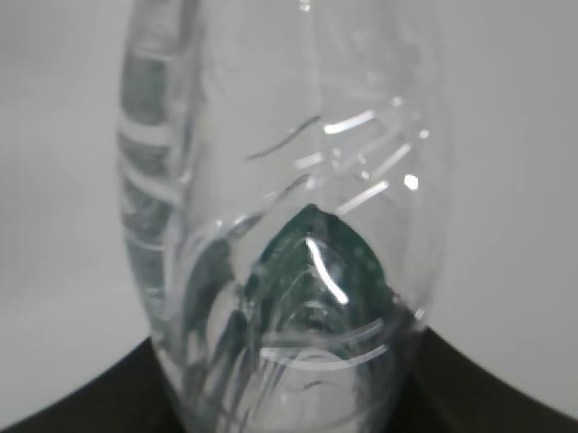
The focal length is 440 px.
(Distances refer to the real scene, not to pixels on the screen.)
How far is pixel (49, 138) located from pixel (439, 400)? That's roughly 26.9 cm.
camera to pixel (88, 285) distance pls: Approximately 32.0 cm.
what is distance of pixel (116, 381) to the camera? It's roughly 7.3 cm from the lens.
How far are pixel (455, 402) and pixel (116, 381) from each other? Estimated: 5.3 cm.
